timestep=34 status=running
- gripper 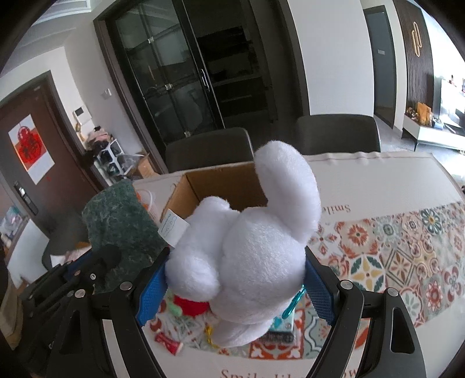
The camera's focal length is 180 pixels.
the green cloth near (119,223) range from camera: 13.9 centimetres.
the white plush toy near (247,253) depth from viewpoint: 8.4 centimetres.
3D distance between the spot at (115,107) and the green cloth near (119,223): 184.0 centimetres.
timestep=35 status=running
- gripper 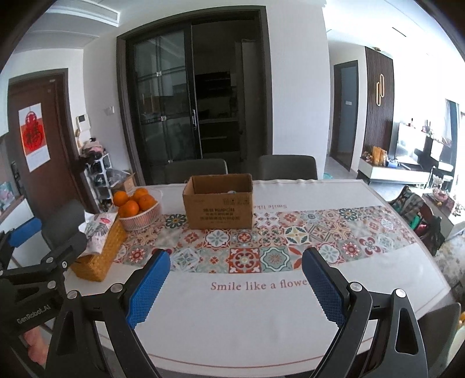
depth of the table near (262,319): 35.0 centimetres.
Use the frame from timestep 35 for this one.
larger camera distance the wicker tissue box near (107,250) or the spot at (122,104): The spot at (122,104).
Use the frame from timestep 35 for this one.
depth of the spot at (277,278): 45.4 centimetres.
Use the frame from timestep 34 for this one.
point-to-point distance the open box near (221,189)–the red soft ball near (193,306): 25.4 centimetres.
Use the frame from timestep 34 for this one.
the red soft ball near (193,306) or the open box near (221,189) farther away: The open box.
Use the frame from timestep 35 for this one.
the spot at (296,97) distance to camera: 140.1 centimetres.
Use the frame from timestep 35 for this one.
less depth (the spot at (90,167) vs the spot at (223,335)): The spot at (223,335).
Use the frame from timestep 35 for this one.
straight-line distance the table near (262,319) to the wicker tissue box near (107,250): 52.9 centimetres.
